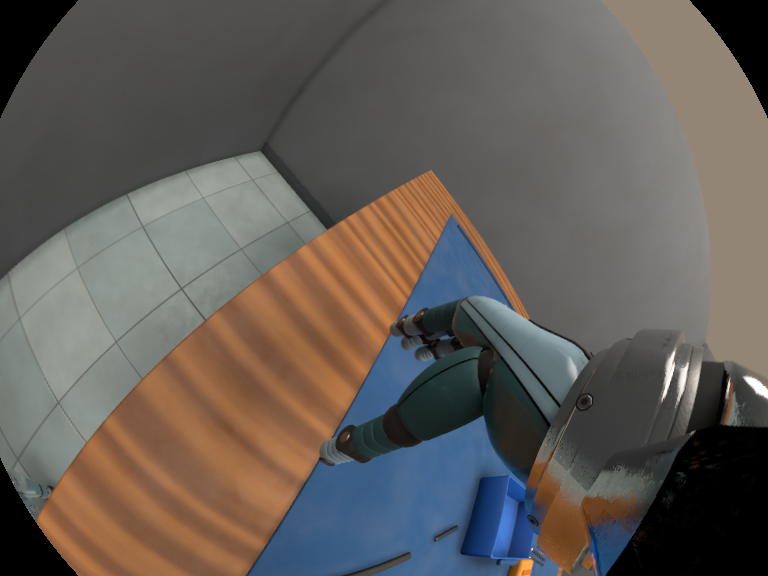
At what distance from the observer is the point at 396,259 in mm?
348

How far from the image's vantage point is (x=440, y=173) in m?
1.008

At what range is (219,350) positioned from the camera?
0.145 metres

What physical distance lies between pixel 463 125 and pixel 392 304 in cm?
93.9

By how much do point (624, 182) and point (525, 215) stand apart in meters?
0.525

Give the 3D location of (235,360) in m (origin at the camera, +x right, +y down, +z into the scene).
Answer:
(-0.104, 0.051, 0.151)

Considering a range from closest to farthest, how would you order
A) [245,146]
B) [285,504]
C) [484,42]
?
[285,504], [484,42], [245,146]

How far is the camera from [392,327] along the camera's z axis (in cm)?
17.9

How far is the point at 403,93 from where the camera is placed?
33.80 inches

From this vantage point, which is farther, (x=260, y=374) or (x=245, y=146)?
(x=245, y=146)

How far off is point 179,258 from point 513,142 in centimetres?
138.4

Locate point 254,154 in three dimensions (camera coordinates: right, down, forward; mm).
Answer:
(-759, -782, 1206)

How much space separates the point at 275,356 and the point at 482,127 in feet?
3.532

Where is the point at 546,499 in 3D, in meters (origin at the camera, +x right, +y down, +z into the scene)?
(0.032, 0.042, 0.030)

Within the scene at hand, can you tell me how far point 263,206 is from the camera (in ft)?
3.691

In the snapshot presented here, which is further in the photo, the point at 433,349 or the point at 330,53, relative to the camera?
the point at 330,53

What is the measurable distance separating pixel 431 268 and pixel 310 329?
0.252 metres

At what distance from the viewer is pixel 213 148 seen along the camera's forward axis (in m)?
0.890

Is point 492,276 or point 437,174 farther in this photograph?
point 437,174

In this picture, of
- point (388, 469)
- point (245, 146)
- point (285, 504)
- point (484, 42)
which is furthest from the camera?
point (245, 146)

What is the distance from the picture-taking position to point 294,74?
829 mm

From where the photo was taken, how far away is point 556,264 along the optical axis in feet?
3.288

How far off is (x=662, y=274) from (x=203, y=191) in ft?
7.572
